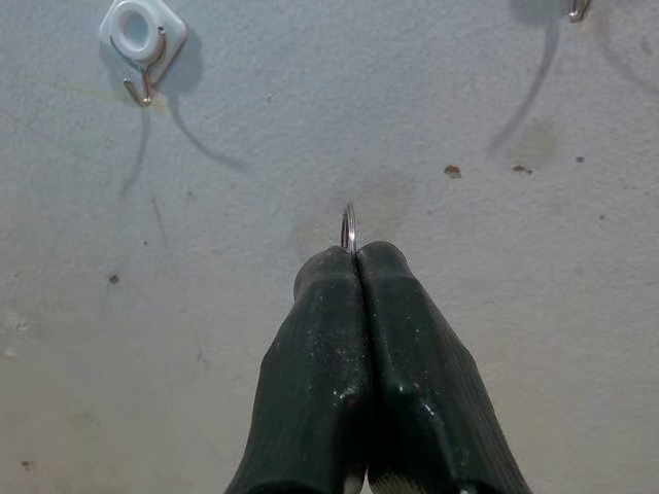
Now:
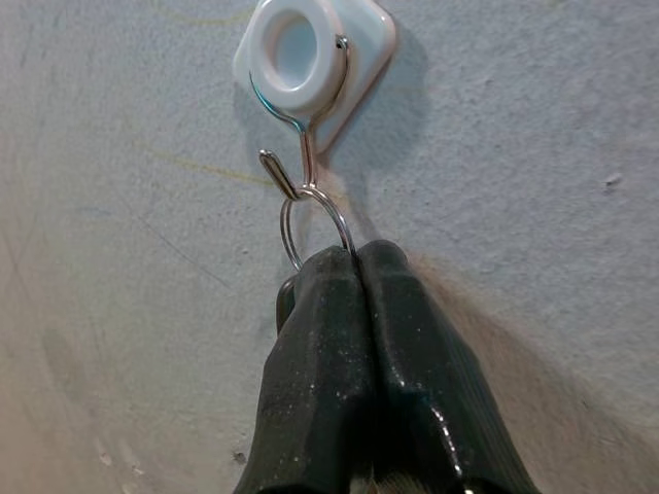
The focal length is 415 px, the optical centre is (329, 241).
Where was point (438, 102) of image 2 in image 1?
[206, 62]
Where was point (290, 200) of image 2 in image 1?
[140, 107]
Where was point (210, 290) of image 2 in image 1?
[87, 169]
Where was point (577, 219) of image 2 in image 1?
[260, 112]
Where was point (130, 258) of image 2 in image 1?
[14, 156]
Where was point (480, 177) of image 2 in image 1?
[226, 95]
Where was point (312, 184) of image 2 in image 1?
[149, 99]
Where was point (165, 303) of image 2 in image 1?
[49, 184]
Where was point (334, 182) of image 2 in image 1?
[161, 98]
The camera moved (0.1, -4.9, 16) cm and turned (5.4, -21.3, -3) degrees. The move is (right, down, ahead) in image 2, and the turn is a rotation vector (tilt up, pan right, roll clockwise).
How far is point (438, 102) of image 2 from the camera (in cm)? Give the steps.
Same point in image 1: (206, 62)
Lens distortion: small
With the camera's turn undone = (206, 62) rotated by (-5.4, 21.3, 3) degrees = (373, 110)
Disparity in x = 373 - 438 = -65 px
Pixels from centre = 373 - 329 = 44 px
Depth = (focal length * move right - pixels from centre * move ahead) / disparity = (415 * 0.1 - 44 * 16) / (-65) = (41.5 - 704) / (-65) = -662.5 / (-65) = 10.2 cm
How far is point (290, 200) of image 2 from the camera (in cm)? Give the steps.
Same point in image 1: (140, 107)
Lens distortion: small
With the camera's turn undone = (140, 107) rotated by (-5.4, 21.3, 3) degrees = (314, 154)
Disparity in y = 154 - 200 = -46 px
Pixels from centre = 154 - 241 = -87 px
Depth = (focal length * move down - pixels from centre * move ahead) / disparity = (415 * (-4.9) - (-87) * 16) / (-46) = (-2033.5 - (-1392)) / (-46) = -641.5 / (-46) = 13.9 cm
